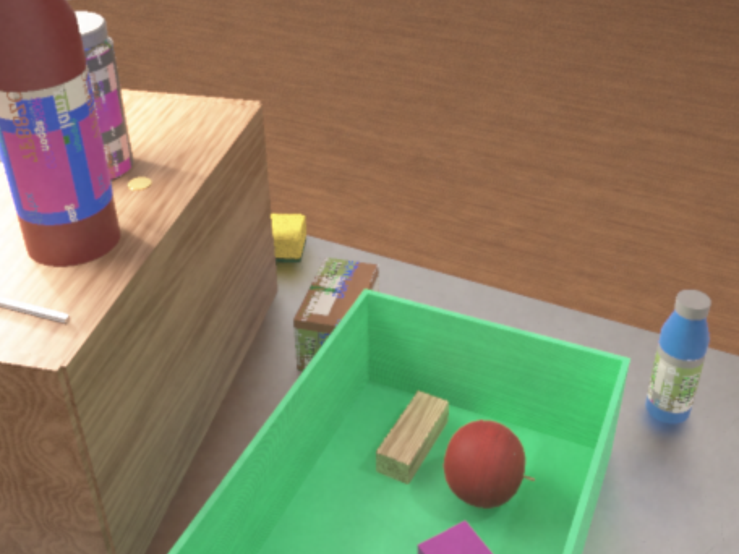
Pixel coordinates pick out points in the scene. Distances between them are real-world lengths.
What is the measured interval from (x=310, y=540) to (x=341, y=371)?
0.524 ft

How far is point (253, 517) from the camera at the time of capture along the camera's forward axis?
29.34 inches

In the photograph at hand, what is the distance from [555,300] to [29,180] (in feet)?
5.168

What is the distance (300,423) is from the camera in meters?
0.793

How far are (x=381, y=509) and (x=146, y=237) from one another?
323 mm

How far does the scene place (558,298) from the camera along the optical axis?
6.775 feet

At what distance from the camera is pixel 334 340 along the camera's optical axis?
2.697ft

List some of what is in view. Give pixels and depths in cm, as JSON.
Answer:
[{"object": "block", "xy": [412, 438], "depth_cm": 83.9}, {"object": "bottle", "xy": [34, 80], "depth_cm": 60.1}]

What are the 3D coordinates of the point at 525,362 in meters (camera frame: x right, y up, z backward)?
(0.148, -0.080, -0.840)

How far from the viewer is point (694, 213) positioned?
7.735ft

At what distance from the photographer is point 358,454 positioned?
0.861 meters

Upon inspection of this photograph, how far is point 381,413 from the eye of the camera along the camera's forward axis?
90.5 cm

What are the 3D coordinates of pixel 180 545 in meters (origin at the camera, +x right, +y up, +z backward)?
(-0.136, -0.192, -0.639)

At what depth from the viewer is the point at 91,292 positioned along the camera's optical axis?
0.666 m
